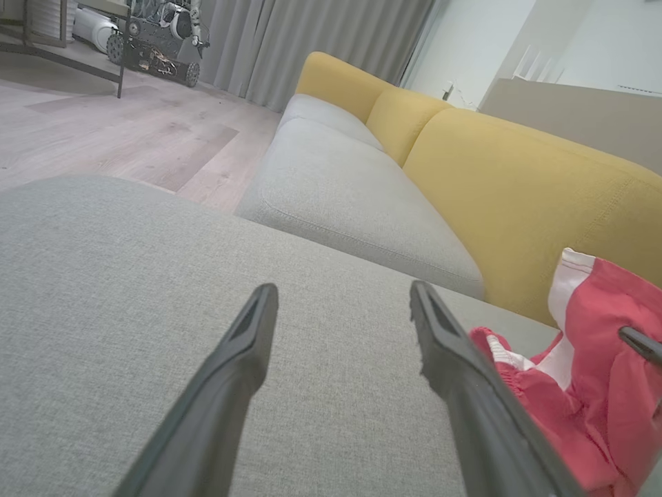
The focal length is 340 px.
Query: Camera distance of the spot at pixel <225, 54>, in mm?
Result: About 3310 millimetres
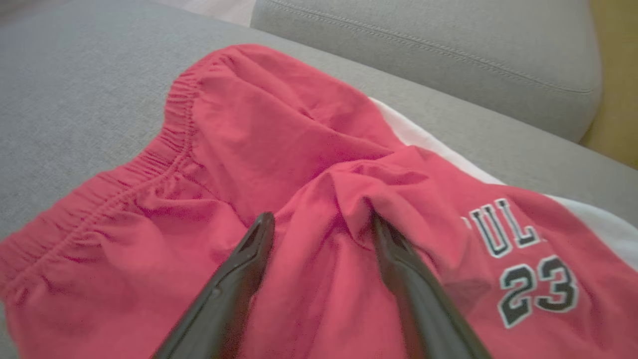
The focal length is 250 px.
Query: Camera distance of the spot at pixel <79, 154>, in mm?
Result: About 163 millimetres
